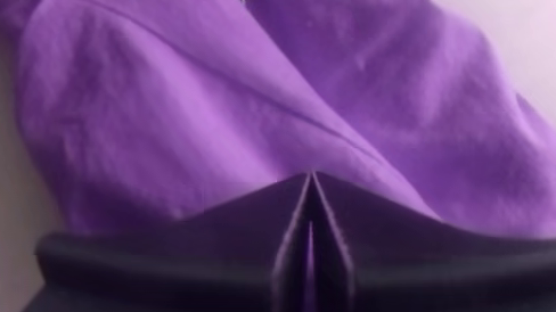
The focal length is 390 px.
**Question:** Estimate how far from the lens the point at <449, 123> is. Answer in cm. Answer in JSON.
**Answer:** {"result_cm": 13.4}

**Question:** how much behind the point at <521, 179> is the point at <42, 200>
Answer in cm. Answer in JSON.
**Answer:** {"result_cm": 5.8}

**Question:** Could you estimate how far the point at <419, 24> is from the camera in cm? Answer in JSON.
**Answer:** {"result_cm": 13.1}

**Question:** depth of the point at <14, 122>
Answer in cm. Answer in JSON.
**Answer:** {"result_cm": 18.6}

